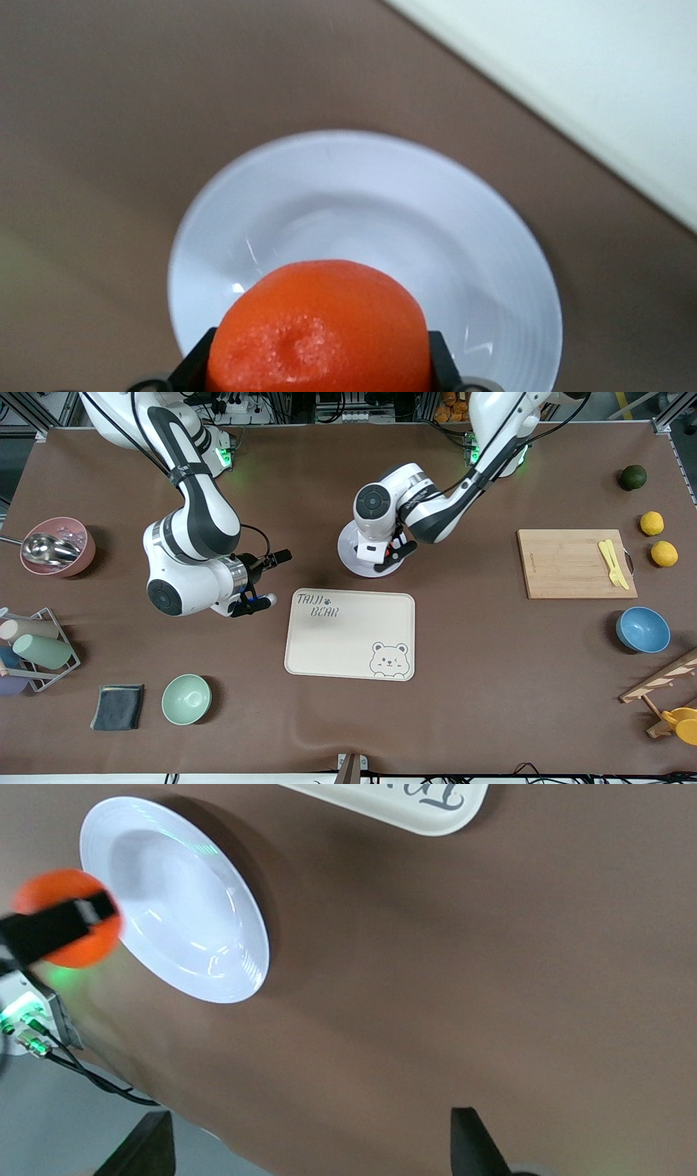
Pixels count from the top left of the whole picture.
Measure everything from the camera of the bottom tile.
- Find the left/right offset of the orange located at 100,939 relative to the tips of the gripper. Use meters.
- left 0.164 m
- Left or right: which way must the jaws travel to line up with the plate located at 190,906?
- left
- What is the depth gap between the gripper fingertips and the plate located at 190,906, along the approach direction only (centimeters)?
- 31.3 cm
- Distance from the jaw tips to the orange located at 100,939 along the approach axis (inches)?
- 7.3 in
